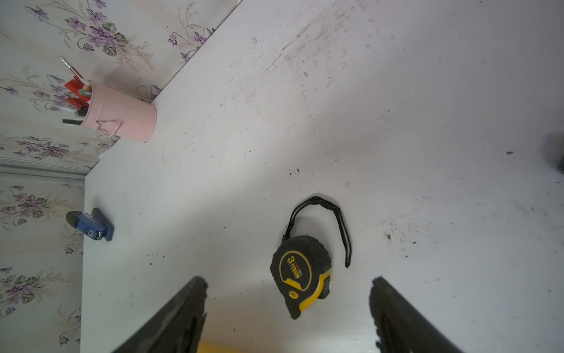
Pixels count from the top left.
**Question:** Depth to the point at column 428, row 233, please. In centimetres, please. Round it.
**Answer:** 18 cm

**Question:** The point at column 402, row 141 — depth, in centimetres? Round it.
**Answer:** 20 cm

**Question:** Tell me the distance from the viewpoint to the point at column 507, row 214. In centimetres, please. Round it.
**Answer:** 16 cm

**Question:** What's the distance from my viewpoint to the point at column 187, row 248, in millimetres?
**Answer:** 350 mm

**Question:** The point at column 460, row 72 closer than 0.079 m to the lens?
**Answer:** no

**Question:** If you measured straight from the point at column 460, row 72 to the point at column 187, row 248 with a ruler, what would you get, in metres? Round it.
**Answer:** 0.43 m

